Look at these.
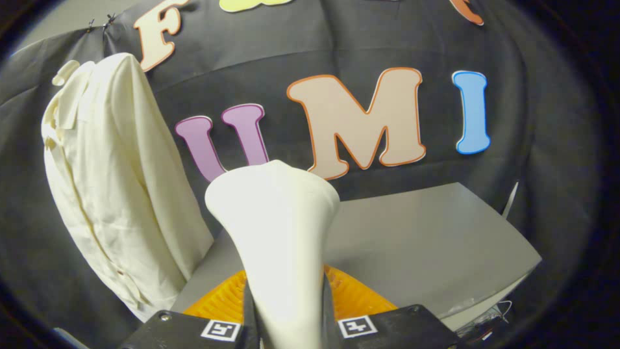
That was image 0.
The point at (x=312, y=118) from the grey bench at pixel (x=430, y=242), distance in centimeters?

38.9 cm.

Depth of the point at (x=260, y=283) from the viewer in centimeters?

9.5 cm.

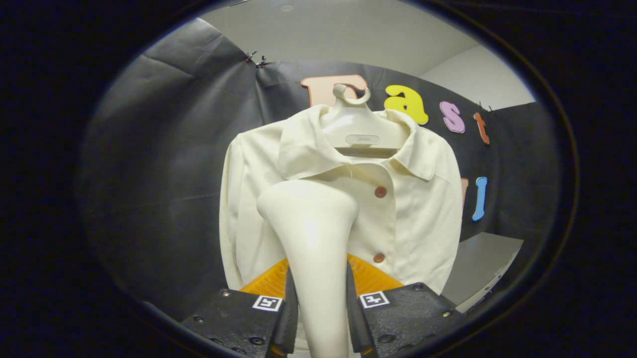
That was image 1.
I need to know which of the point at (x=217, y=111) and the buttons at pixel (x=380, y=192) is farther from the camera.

The point at (x=217, y=111).

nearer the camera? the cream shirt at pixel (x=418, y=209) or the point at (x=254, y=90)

The cream shirt at pixel (x=418, y=209).

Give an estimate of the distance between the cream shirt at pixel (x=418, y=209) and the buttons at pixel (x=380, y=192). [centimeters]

6.7 cm.

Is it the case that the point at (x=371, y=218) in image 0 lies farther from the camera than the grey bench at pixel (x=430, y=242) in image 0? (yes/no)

Yes.

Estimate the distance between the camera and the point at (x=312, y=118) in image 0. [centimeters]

47.9 cm.

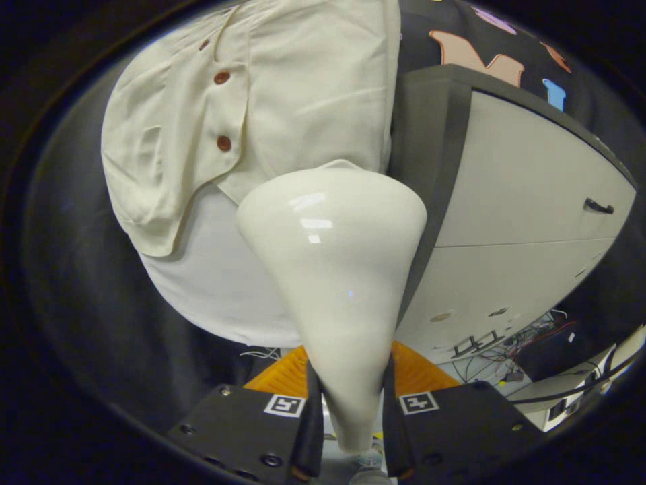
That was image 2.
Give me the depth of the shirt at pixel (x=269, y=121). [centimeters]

12.2 cm.

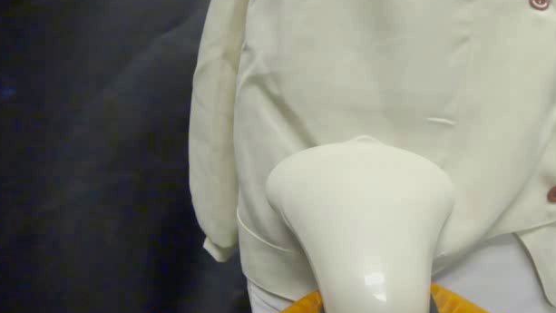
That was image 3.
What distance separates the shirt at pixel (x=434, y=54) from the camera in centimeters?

13.6 cm.

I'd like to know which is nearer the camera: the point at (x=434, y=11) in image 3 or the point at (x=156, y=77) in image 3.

The point at (x=434, y=11) in image 3.

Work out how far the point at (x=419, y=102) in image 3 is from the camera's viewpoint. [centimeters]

14.5 cm.

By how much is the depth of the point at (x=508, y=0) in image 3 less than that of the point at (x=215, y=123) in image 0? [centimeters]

38.2 cm.

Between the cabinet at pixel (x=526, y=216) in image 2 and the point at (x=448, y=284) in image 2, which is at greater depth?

The point at (x=448, y=284) in image 2.

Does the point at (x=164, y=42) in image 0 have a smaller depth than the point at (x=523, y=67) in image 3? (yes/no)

No.

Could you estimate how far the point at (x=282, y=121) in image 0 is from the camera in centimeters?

48.5 cm.

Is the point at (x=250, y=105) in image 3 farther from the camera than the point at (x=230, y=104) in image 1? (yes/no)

No.

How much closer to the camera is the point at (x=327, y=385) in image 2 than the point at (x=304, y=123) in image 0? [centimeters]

39.7 cm.

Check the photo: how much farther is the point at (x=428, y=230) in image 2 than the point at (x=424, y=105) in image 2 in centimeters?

5.1 cm.

